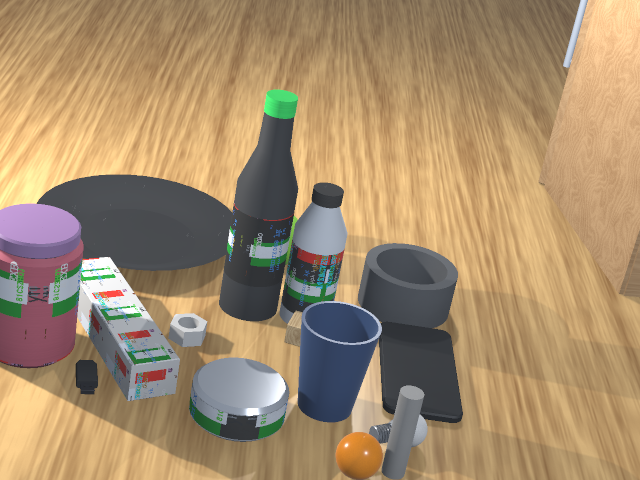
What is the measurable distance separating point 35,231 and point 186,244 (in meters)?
0.302

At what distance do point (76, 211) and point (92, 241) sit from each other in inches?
2.41

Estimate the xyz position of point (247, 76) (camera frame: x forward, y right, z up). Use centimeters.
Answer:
(185.0, -10.9, 24.6)

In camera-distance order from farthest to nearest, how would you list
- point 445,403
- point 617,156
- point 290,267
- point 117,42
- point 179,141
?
1. point 117,42
2. point 179,141
3. point 617,156
4. point 290,267
5. point 445,403

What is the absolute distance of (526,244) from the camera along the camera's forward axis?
149.7 centimetres

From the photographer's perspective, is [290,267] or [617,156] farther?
[617,156]

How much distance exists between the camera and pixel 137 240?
133.3 cm

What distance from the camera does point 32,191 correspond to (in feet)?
4.602

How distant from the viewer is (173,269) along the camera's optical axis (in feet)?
4.101

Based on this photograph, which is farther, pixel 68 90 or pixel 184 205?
pixel 68 90

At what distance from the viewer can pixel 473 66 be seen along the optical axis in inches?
81.69

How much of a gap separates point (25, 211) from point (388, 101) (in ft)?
2.854

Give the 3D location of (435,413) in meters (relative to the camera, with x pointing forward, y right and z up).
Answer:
(1.129, 0.106, -0.159)

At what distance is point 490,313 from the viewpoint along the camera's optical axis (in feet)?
4.363

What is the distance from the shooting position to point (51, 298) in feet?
3.499

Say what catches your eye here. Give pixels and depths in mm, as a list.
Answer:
- jar (38, 284): 1054 mm
- ball (359, 455): 1014 mm

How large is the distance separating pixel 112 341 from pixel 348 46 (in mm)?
1068

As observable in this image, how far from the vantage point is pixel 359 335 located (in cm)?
111.5
